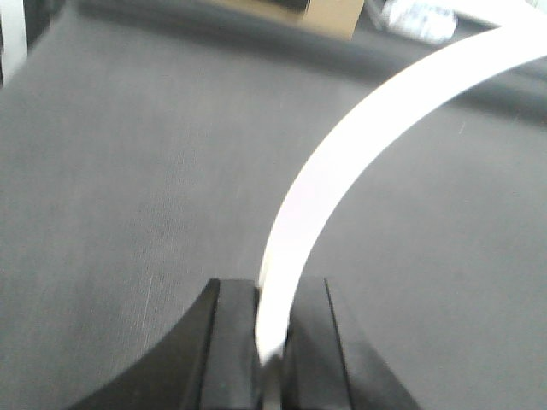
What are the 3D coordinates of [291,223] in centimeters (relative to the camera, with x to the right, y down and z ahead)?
(0.6, 0.9, 9.9)

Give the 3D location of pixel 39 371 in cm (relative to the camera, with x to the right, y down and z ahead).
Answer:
(-17.0, 14.2, 32.3)

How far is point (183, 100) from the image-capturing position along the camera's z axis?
66.6 cm

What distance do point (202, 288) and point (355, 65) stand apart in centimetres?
64.1

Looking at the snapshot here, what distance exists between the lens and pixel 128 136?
1.849 ft

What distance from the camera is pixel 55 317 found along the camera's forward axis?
356 millimetres

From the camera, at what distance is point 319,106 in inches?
30.54

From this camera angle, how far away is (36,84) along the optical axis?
596mm

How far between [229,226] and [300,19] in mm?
529

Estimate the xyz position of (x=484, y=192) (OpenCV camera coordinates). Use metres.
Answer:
(0.369, 0.011, 0.712)

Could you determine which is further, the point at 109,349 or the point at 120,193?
the point at 120,193

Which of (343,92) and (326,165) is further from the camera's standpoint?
(343,92)

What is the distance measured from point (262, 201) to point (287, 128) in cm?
19.4

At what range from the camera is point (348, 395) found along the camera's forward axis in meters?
0.075

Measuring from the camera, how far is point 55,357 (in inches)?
13.12

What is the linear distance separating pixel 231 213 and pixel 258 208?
0.038 metres

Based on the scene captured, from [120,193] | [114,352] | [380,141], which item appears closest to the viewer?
[380,141]

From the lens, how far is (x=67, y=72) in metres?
0.638

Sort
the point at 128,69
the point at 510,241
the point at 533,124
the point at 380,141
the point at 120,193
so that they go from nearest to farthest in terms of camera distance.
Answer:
1. the point at 380,141
2. the point at 120,193
3. the point at 510,241
4. the point at 128,69
5. the point at 533,124

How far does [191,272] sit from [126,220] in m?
0.093

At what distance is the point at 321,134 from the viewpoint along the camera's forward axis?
70.5cm

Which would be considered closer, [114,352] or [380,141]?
[380,141]

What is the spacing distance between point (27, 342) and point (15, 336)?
1.1cm
